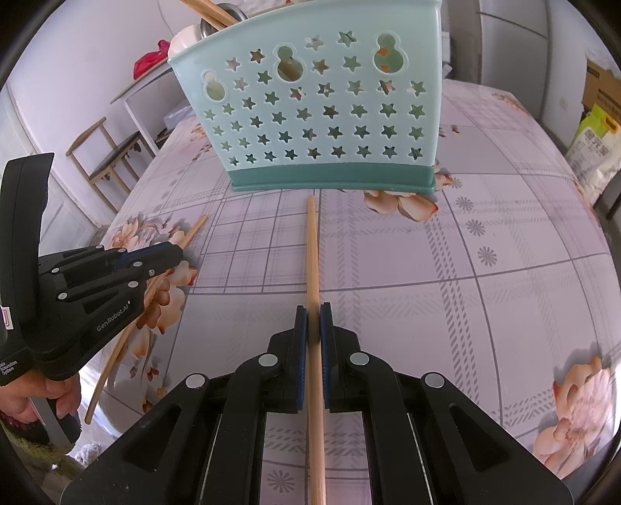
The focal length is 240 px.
1. Depth to the surface at (287, 54), please.
10 cm
2. Depth to the surface at (204, 188), please.
24 cm
3. Depth to the tablecloth at (505, 233), please.
13 cm
4. Depth to the holder at (322, 109), please.
13 cm
5. Depth to the surface at (234, 390), please.
6 cm
6. Depth to the surface at (298, 93), please.
12 cm
7. Is the surface at (479, 144) nearer to the point the photo was taken from than the surface at (368, 250)?
no
